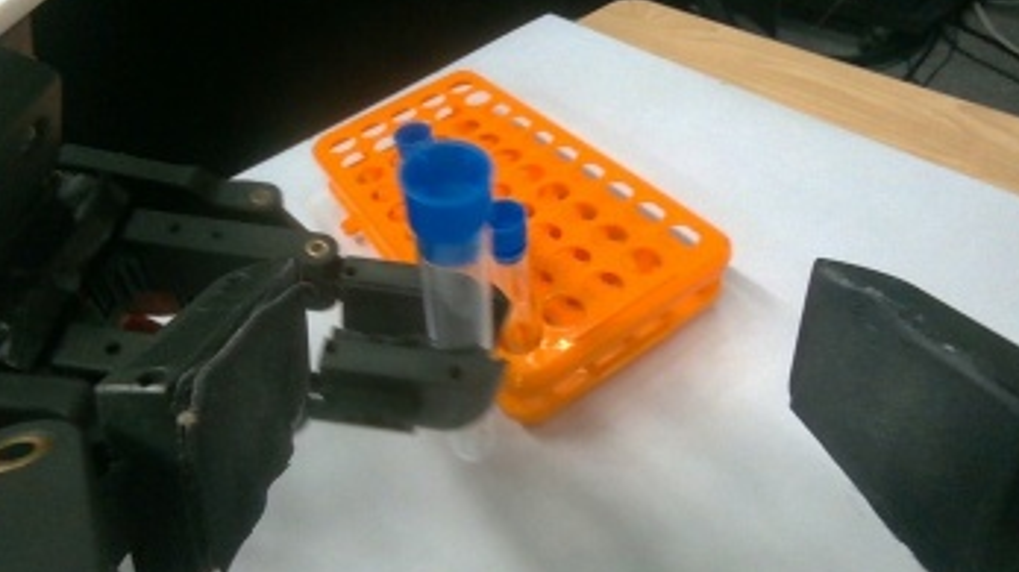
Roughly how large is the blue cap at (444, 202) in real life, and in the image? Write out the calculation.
True size ≈ 2.1 cm
Edges: (444, 142), (444, 262)
Size in pixels = 262 - 142 = 120 px
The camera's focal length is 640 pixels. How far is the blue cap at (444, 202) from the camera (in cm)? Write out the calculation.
Distance = focal length × true size / size in pixels = 640 × 2.1 / 120 = 11.2 cm
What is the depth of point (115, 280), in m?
0.149
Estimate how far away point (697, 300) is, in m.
0.300
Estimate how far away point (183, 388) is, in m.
0.062
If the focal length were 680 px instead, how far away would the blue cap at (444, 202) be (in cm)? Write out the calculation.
Distance = focal length × true size / size in pixels = 680 × 2.1 / 120 = 11.9 cm
